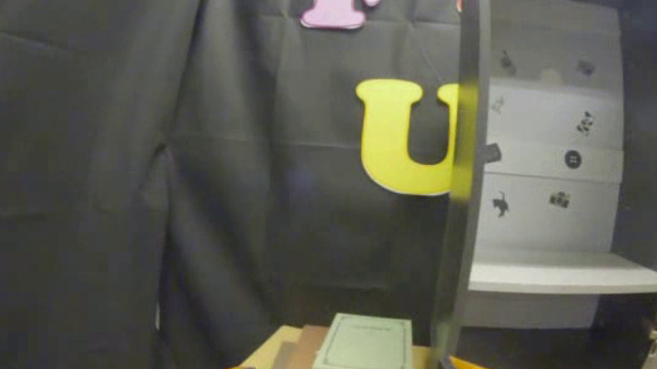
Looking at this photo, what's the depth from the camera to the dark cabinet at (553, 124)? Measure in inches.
30.9

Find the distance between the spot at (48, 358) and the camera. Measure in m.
0.682

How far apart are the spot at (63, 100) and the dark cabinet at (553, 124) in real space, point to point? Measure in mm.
1104

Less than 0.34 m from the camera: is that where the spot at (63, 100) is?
No

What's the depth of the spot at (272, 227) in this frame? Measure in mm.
1082

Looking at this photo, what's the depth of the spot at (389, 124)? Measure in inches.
40.8

